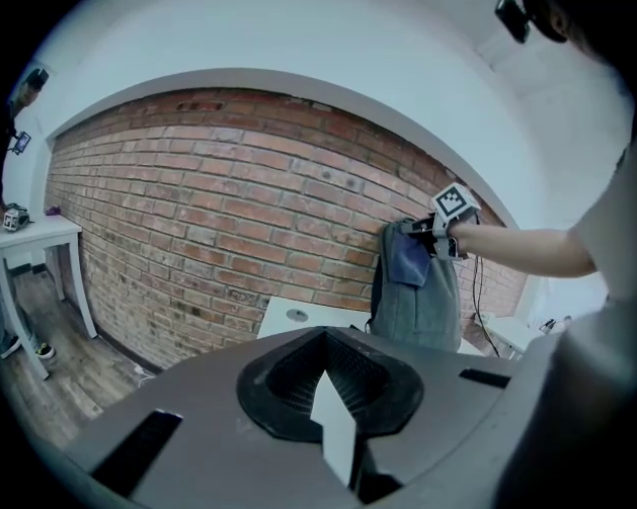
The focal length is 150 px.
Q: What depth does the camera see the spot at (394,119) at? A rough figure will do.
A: Around 348 millimeters.
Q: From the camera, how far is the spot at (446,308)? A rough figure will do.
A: About 298 millimeters.
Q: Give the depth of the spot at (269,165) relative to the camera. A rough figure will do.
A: 427 millimeters or so.
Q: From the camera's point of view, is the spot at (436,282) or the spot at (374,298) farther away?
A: The spot at (374,298), I'd say.
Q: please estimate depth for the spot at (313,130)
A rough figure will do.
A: Close to 419 millimeters.
